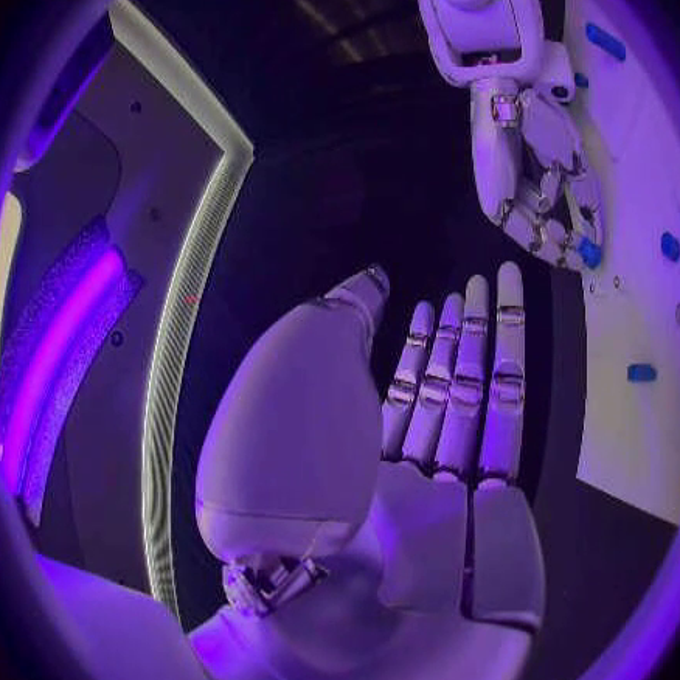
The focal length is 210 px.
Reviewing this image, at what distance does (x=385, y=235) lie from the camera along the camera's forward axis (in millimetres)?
711

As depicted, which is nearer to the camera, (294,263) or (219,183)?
(294,263)

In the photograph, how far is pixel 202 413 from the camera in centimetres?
87.2

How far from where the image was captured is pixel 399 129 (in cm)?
82.8

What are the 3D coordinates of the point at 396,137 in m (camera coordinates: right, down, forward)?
(0.263, -0.797, 0.822)

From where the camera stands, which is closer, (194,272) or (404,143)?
(404,143)

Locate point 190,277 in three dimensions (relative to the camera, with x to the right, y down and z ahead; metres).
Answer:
(-0.910, -0.298, 1.074)

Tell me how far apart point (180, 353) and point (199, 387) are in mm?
260

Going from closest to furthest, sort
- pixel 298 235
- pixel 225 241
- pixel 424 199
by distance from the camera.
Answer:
pixel 424 199
pixel 298 235
pixel 225 241

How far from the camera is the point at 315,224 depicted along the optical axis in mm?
871

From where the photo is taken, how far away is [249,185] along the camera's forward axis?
4.185 feet

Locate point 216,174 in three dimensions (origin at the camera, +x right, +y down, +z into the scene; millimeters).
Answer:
(-889, -923, 1173)

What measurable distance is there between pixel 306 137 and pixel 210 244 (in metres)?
0.841

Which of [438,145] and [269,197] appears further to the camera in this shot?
[269,197]

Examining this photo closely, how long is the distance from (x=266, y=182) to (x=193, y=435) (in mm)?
1251

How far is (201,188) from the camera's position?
43.11 inches

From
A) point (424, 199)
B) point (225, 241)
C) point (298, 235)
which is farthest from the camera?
point (225, 241)

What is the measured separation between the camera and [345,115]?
1.044 metres

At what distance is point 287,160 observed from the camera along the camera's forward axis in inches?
45.17

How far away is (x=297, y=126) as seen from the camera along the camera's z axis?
4.128 feet

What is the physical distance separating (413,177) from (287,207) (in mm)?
628

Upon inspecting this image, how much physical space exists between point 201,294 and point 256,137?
115.9 centimetres

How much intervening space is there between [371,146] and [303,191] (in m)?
0.392
